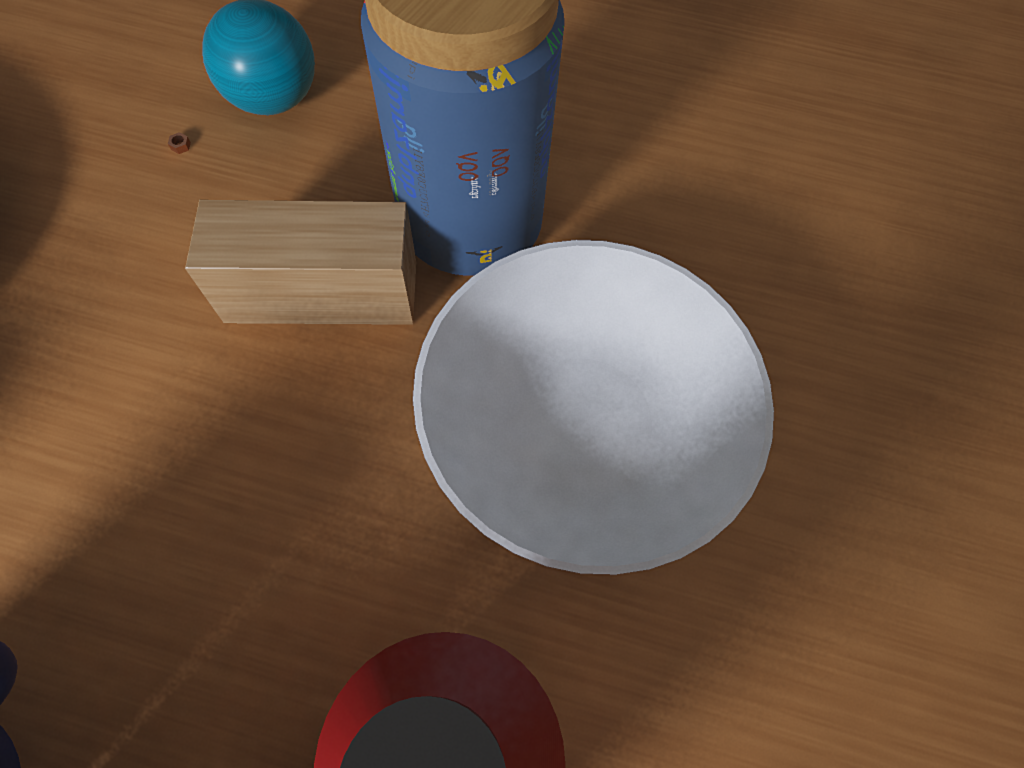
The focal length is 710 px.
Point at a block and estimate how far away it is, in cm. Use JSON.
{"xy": [304, 261], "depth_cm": 30.8}
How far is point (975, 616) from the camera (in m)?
0.305
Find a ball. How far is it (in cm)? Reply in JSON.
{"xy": [258, 56], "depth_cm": 35.8}
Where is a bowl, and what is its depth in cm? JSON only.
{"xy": [593, 407], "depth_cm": 33.4}
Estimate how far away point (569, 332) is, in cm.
34.6
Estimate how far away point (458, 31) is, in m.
0.234
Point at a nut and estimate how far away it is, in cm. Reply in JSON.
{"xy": [178, 139], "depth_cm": 39.2}
